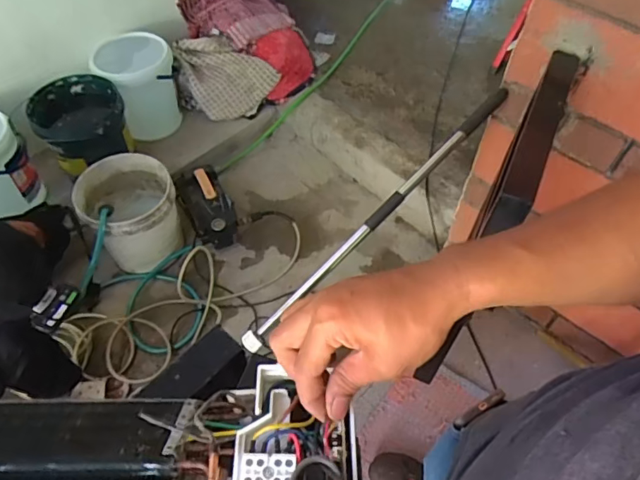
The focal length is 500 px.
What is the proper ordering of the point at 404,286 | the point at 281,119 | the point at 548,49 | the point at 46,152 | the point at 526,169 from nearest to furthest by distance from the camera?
the point at 404,286 < the point at 548,49 < the point at 526,169 < the point at 46,152 < the point at 281,119

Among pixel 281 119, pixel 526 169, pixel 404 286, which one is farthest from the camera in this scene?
pixel 281 119

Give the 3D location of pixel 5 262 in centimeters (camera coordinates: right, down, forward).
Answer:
(-59.8, 4.2, 94.3)

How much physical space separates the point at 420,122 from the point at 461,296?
162.5cm

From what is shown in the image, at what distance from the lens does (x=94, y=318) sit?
1575 mm

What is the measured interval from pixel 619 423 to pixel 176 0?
6.826ft

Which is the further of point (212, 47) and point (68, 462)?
point (212, 47)

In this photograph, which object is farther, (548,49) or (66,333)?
(66,333)

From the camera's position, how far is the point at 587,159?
1053 mm

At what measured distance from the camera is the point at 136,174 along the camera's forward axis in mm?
1660

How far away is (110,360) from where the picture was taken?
152.7cm

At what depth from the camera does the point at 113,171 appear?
163.5cm

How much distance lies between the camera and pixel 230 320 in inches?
63.69

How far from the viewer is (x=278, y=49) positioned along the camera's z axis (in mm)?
1962

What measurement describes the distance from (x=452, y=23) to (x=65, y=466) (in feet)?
7.49

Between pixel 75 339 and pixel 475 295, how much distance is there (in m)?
1.51

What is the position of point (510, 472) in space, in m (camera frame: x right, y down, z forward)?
(0.119, 0.145, 0.309)

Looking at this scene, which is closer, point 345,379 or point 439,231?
point 345,379

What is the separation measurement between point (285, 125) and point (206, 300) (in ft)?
2.60

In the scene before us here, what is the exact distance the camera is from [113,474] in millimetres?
361

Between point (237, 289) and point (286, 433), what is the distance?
131.5cm

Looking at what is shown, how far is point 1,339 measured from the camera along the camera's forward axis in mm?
1029

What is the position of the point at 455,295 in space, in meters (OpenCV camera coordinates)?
(0.093, 0.038, 0.340)
